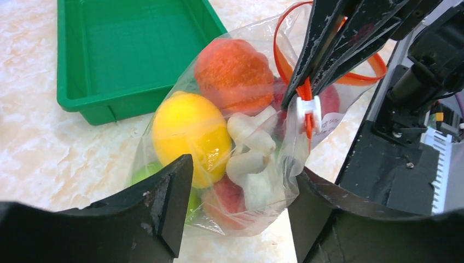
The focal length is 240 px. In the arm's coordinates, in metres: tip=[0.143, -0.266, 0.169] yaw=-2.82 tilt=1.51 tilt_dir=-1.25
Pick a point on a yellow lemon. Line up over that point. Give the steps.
Yellow lemon: at (189, 129)
Where the gripper would land: (224, 228)
Gap right in the picture ≈ -0.035 m
Gap up in the picture ≈ 0.035 m
Picture right, in the arm's axes = (cos(yaw), sin(yaw)) = (cos(-2.82), sin(-2.82)) = (-0.949, -0.316)
Picture up, in the arm's axes = (-sin(yaw), cos(yaw)) = (0.316, -0.949)
Move = gap right · picture right + gap up · picture up = -0.035 · (-0.949, -0.316) + 0.035 · (0.316, -0.949) = (0.044, -0.022) m
Target = tip + move = (0.143, -0.266) + (0.044, -0.022) = (0.187, -0.288) m
Length of the move = √(0.044² + (-0.022)²) = 0.049 m
Already lined up (within 0.02 m)? 0.049 ≥ 0.02, so no
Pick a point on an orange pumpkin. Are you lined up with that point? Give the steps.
Orange pumpkin: at (247, 79)
Where the gripper would land: (224, 228)
Gap right in the picture ≈ 0.007 m
Gap up in the picture ≈ 0.066 m
Picture right, in the arm's axes = (cos(yaw), sin(yaw)) = (cos(-2.82), sin(-2.82)) = (-0.949, -0.316)
Picture up, in the arm's axes = (-sin(yaw), cos(yaw)) = (0.316, -0.949)
Move = gap right · picture right + gap up · picture up = 0.007 · (-0.949, -0.316) + 0.066 · (0.316, -0.949) = (0.014, -0.065) m
Target = tip + move = (0.143, -0.266) + (0.014, -0.065) = (0.157, -0.331) m
Length of the move = √(0.014² + (-0.065)²) = 0.066 m
Lined up (within 0.02 m)? 0.066 ≥ 0.02, so no
